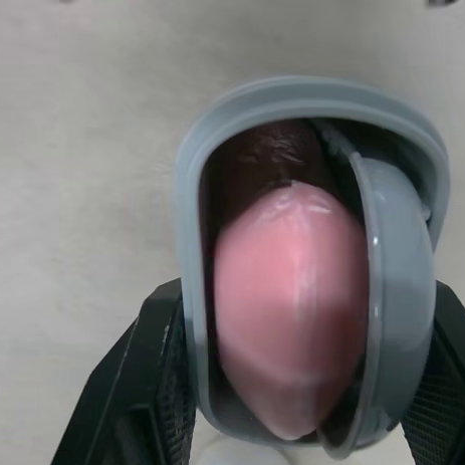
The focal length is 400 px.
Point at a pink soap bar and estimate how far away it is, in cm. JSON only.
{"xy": [290, 263], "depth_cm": 5.8}
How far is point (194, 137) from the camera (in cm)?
6.3
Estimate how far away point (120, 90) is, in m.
0.13
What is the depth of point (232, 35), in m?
0.13
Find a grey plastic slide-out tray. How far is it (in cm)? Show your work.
Position in the image: (374, 135)
Edge pixels: (178, 248), (434, 281)
Size in the image = √((434 − 178)² + (281 − 248)²) = 258 px
Physical size ≈ 4.0 cm
Depth = focal length × physical size ÷ size in the image = 400 × 4.0 ÷ 258 = 6.2 cm
